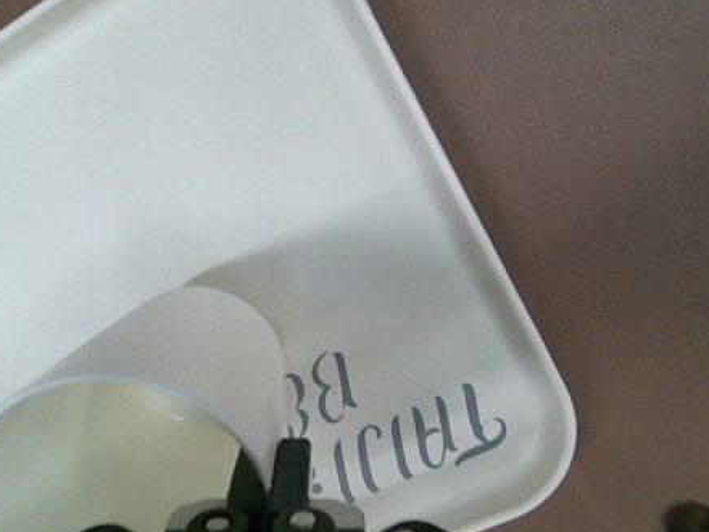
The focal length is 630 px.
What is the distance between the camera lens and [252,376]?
0.160 metres

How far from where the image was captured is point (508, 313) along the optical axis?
0.203 m

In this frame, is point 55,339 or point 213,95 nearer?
point 213,95

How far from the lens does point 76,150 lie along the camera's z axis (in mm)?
208

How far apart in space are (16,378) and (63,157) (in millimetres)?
85

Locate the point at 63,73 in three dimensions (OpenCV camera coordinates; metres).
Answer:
(-0.099, -0.066, 0.204)

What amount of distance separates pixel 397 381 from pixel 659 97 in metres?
0.121

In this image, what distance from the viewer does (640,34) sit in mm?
189

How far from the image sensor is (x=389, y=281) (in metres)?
0.206

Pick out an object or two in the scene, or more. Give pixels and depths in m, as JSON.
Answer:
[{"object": "tray", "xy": [120, 129], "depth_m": 0.206}]

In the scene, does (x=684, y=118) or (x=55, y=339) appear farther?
(x=55, y=339)

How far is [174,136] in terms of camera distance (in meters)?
0.204

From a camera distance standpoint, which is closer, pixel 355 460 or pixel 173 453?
pixel 173 453

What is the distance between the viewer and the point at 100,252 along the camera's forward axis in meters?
0.214

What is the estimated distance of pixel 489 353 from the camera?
20.7cm

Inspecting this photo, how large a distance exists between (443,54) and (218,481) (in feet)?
0.497

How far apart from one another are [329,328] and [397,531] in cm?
10.2

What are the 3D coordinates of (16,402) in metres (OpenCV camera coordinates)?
(-0.072, 0.029, 0.130)
